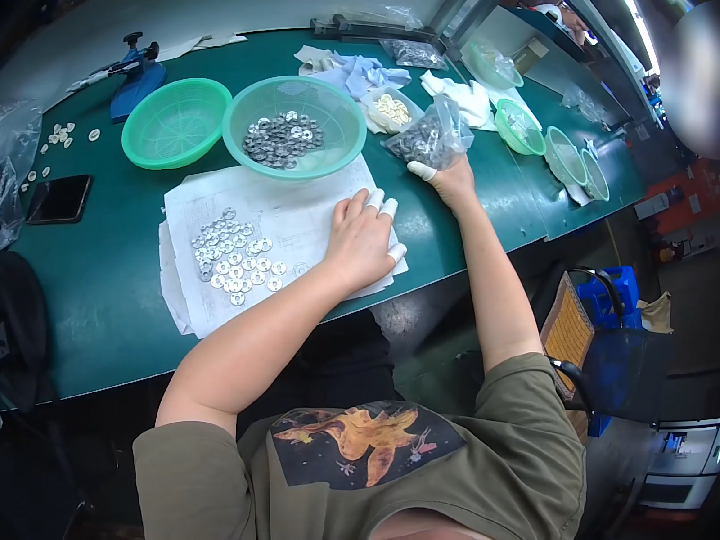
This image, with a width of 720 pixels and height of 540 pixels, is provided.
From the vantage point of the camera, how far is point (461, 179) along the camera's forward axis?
15.20 inches

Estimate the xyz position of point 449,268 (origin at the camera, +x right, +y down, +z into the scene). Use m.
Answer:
(0.134, -0.002, 0.403)

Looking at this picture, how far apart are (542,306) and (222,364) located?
1.06 metres

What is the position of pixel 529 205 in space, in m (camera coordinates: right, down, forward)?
(0.366, -0.141, 0.510)

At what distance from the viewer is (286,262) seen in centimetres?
33.1

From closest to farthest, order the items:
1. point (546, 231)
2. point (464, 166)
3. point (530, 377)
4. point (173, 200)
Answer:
point (530, 377)
point (173, 200)
point (464, 166)
point (546, 231)

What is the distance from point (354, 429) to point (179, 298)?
26.4 cm

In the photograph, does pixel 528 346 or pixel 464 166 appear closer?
pixel 528 346

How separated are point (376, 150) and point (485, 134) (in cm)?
28.8

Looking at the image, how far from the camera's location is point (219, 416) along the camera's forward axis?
8.49 inches

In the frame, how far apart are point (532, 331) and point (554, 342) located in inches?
30.10

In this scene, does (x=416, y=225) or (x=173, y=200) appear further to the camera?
(x=416, y=225)

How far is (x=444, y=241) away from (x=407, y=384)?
89.1cm

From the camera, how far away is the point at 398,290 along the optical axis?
1.221ft

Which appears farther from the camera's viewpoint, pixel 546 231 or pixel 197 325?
pixel 546 231

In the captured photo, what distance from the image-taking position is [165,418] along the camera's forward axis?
18.7cm

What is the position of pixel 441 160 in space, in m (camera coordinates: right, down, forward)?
(0.125, -0.168, 0.391)

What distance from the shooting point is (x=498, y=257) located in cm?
35.6

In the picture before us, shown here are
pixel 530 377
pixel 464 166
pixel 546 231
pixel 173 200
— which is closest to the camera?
pixel 530 377

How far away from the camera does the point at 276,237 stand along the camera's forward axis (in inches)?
13.18

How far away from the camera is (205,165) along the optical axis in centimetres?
32.0

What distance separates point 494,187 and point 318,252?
1.219 ft

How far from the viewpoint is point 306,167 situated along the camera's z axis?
14.40 inches
